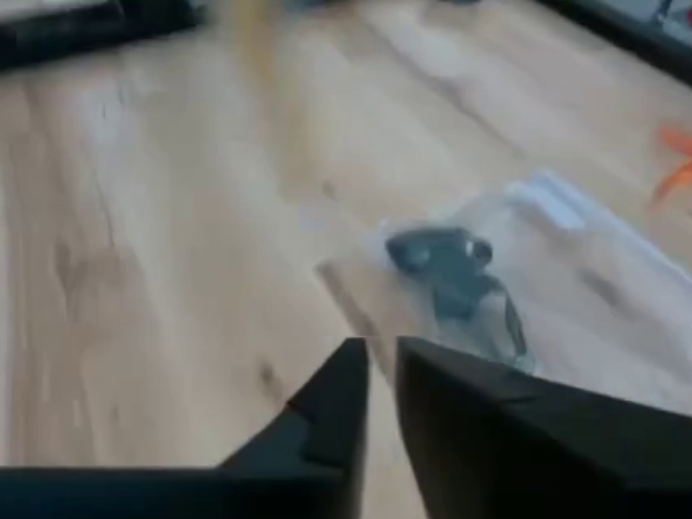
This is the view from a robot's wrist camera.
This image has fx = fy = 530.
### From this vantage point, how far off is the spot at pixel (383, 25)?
about 0.514 m

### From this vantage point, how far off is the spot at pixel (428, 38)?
about 0.495 m

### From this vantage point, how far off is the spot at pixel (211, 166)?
about 0.363 m

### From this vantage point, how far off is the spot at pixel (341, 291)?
about 0.290 m

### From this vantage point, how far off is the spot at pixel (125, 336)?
about 0.269 m

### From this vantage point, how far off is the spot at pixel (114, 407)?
about 0.242 m

